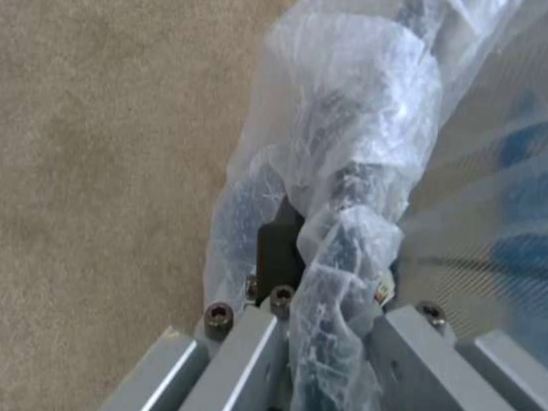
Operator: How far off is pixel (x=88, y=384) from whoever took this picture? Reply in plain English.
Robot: Roughly 33.0cm from the viewpoint.
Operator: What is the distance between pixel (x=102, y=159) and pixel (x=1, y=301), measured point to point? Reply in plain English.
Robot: Approximately 14.4cm.
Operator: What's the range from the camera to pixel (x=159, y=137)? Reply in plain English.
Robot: 38.2cm.
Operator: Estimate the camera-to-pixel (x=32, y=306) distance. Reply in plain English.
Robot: Depth: 32.1cm.
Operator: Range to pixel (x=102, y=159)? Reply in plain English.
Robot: Roughly 35.8cm from the viewpoint.
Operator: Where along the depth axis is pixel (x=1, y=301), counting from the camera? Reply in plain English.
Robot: Maybe 31.4cm.
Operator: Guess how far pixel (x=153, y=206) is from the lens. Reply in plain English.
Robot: Roughly 37.1cm from the viewpoint.
